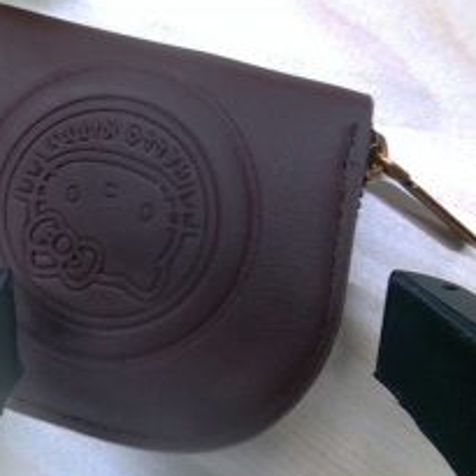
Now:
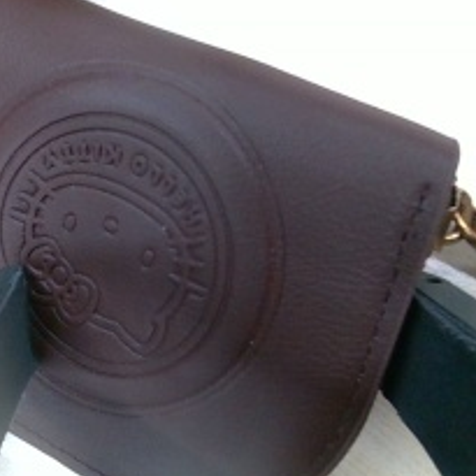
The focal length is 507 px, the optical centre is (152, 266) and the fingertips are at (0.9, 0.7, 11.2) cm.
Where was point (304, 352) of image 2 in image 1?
[282, 274]
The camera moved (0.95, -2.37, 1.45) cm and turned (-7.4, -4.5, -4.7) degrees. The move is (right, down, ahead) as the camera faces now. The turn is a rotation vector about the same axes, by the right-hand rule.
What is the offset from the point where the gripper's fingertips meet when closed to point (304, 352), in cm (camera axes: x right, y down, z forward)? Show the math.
Same point in image 1: (282, 274)
Lens distortion: small
Corrected for the turn = (282, 274) rotated by (7.4, 4.5, 4.7) degrees = (328, 220)
Parallax in y = 220 - 352 = -132 px
Pixels from centre = 220 - 266 = -46 px
Depth = (focal length * move down - pixels from centre * move ahead) / parallax = (507 * (-2.37) - (-46) * 1.45) / (-132) = (-1201.59 - (-66.7)) / (-132) = -1134.89 / (-132) = 8.6 cm
Right of the camera = (x - centre x) * depth / focal length = (304 - 152) * 8.6 / 507 = 2.6 cm
Down from the camera = (y - centre y) * depth / focal length = (352 - 266) * 8.6 / 507 = 1.5 cm
From the fingertips = (right, down, depth) - fingertips = (2.6, 1.5, 8.6) - (0.9, 0.7, 11.2) = (1.7, 0.8, -2.6) cm
Between the fingers? maybe
